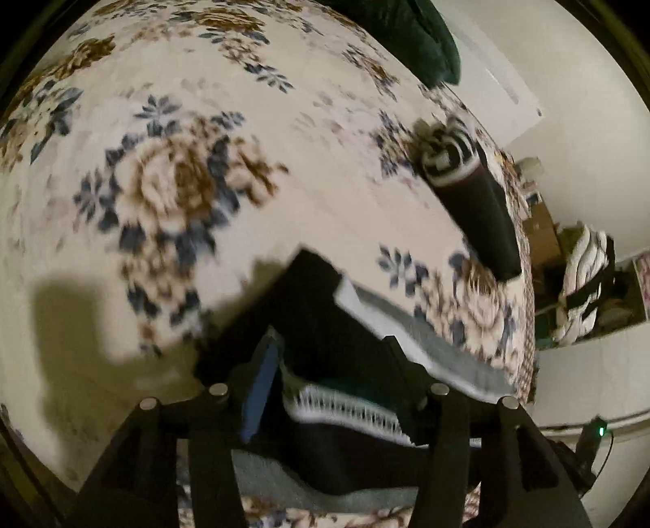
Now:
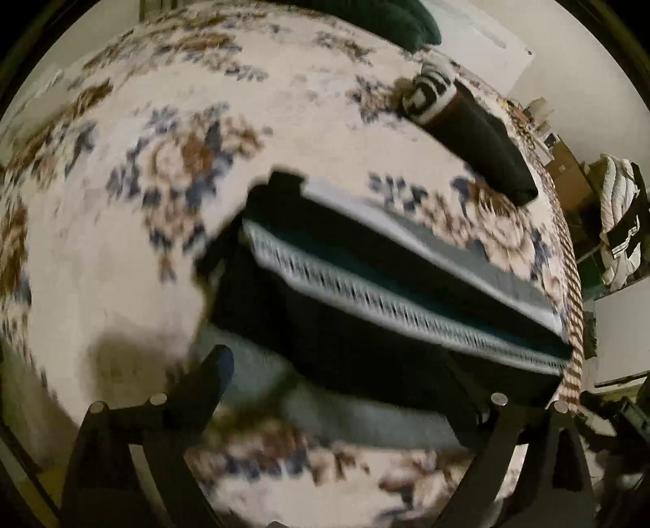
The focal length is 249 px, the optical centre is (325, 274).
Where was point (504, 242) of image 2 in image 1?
[481, 322]
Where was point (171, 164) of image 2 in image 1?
[161, 188]
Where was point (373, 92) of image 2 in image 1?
[395, 135]
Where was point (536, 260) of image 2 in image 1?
[503, 337]
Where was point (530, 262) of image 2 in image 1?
[497, 340]
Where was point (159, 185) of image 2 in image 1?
[143, 218]
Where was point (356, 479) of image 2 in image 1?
[325, 526]
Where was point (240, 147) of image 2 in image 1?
[249, 184]
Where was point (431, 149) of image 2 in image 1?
[438, 217]
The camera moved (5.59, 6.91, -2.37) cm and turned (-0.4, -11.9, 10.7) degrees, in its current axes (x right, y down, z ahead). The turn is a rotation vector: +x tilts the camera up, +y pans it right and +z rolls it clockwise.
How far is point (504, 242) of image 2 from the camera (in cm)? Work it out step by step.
Same point in image 1: (481, 322)
Lens distortion: too large to triangulate
Estimated depth ≈ 30.5 cm
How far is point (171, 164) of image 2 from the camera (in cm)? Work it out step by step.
Same point in image 1: (161, 188)
Lens distortion: too large to triangulate
Estimated depth ≈ 20.7 cm
